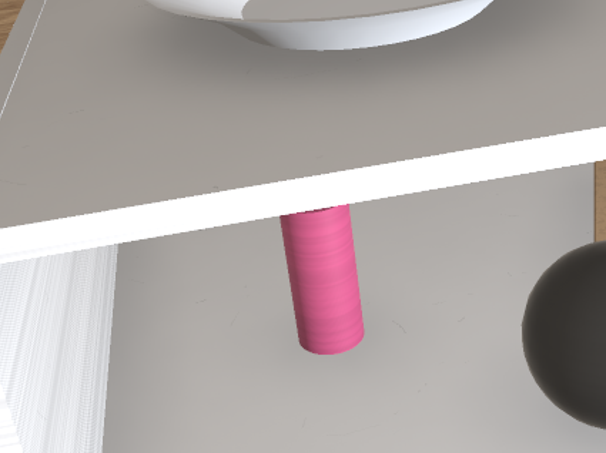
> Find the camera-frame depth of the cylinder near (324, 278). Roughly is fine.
16 inches
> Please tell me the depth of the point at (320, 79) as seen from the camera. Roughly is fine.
12 inches
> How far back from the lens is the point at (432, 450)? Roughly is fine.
14 inches
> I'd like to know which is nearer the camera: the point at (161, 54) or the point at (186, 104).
the point at (186, 104)
